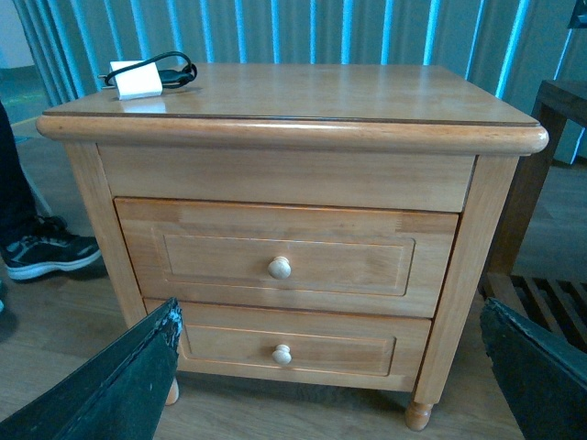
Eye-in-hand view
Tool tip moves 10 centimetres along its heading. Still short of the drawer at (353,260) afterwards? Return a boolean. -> true
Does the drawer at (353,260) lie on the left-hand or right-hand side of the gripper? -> right
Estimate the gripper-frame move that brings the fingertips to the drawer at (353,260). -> 5.7 centimetres right, 17.0 centimetres down and 25.7 centimetres forward
